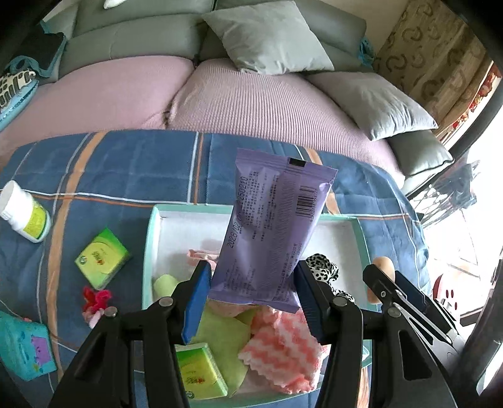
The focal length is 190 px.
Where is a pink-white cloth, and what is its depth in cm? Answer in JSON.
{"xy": [282, 350], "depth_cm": 15.1}
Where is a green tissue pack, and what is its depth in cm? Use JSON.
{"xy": [105, 255], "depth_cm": 16.9}
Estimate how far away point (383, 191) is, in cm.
36.2
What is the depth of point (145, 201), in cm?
23.2
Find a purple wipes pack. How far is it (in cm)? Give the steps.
Pixel: (282, 193)
Endpoints: (229, 223), (309, 240)
Apparent span = sqrt((309 - 229)**2 + (240 - 223)**2) = 82 px
Real span ~ 4.8 cm
Depth = focal length * real span / apparent span = 190 * 4.8 / 82 = 11.1 cm
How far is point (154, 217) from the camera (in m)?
0.198
